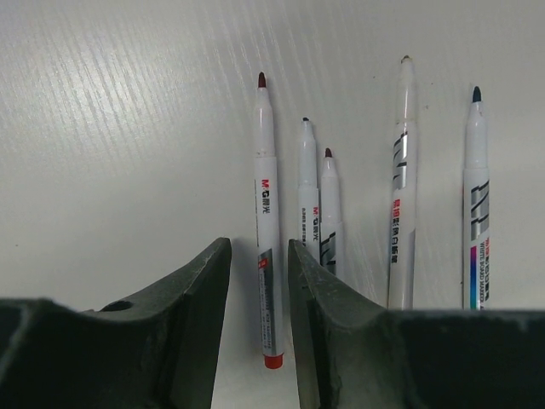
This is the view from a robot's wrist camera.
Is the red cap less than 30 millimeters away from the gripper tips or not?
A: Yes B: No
B
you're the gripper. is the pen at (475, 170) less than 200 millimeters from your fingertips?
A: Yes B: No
A
